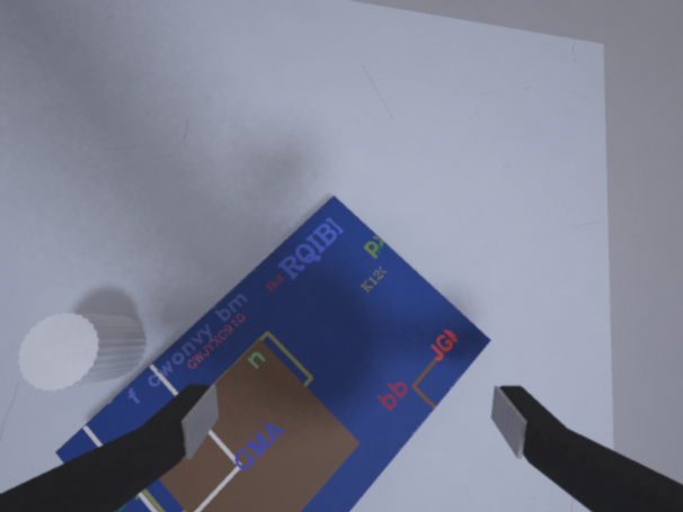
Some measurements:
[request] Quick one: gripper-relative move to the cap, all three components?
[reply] 4.8 inches to the left, 0.3 inches up and 1.0 inches forward
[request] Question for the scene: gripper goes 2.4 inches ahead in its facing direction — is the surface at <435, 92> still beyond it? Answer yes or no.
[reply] yes
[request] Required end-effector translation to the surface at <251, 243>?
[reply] 2.4 inches to the left, 1.9 inches up and 3.2 inches forward
